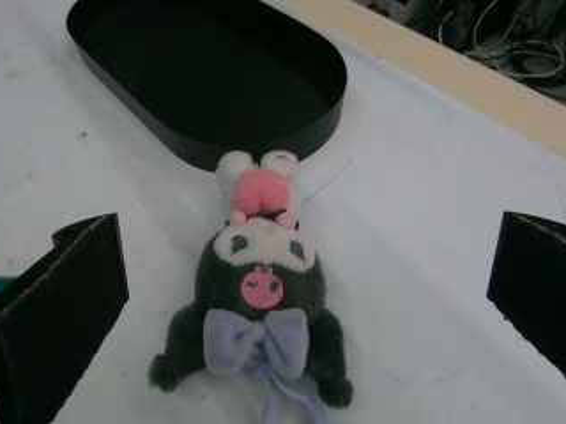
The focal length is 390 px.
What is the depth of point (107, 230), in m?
0.083
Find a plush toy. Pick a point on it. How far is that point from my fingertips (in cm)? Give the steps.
Where the fingertips would meet: pixel (296, 233), depth ≈ 11.2 cm
Plush toy: pixel (259, 324), depth ≈ 16.8 cm
Ahead = object depth - fingertip depth = 16.8 - 11.2 = 5.6 cm
Right of the fingertips ≈ -1.2 cm
Down from the fingertips ≈ 4.3 cm
Total distance = √(ahead² + right² + down²) = √(5.6² + (-1.2)² + 4.3²) = 7.2 cm
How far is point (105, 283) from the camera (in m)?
0.082
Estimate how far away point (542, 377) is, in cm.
18.9
